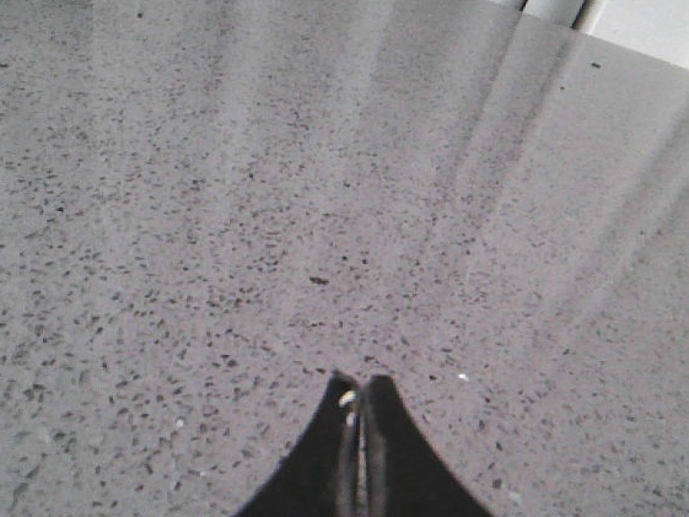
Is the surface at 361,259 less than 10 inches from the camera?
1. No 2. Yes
2

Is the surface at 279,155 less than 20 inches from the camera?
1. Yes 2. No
1

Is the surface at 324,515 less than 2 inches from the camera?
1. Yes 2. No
2

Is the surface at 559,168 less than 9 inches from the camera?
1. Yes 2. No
2

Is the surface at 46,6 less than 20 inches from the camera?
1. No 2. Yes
2

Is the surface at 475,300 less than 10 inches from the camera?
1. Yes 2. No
1

